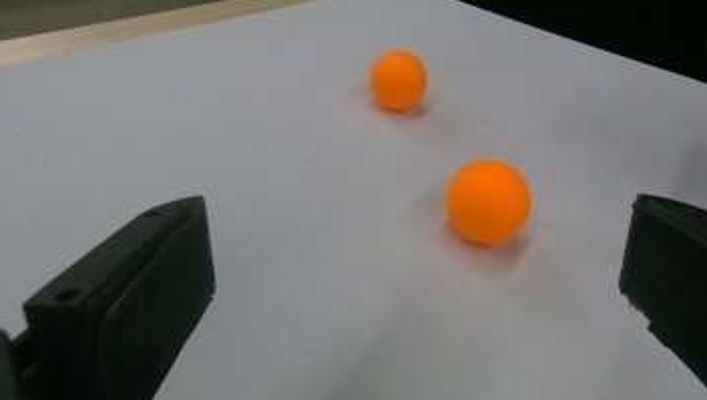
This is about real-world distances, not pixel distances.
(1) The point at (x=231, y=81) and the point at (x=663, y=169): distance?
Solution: roughly 12.0in
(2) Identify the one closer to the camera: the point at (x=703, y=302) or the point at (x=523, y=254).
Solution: the point at (x=703, y=302)
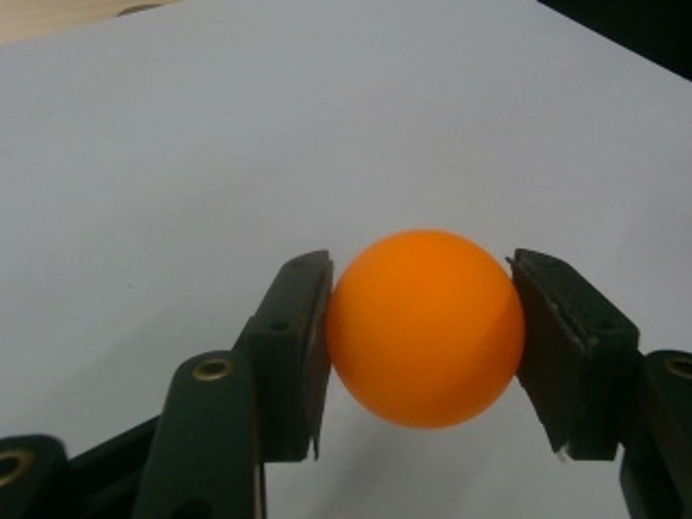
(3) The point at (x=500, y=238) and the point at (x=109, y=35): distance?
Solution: roughly 9.1in
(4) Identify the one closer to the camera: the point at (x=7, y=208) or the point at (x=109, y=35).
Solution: the point at (x=7, y=208)
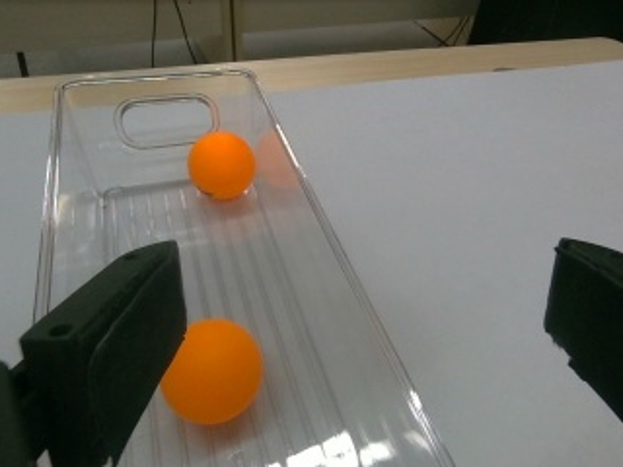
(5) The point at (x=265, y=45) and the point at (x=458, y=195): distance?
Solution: roughly 72.6in
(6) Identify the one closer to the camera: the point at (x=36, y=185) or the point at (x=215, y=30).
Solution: the point at (x=36, y=185)
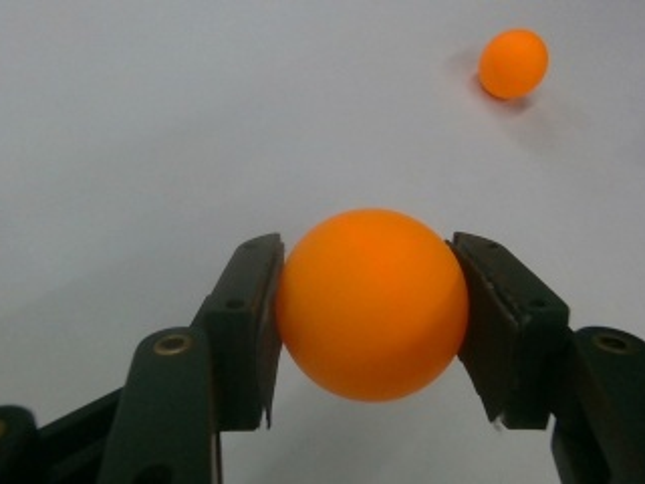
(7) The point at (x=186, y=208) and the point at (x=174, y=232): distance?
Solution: roughly 0.5in
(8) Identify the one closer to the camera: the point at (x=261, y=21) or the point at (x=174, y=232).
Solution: the point at (x=174, y=232)
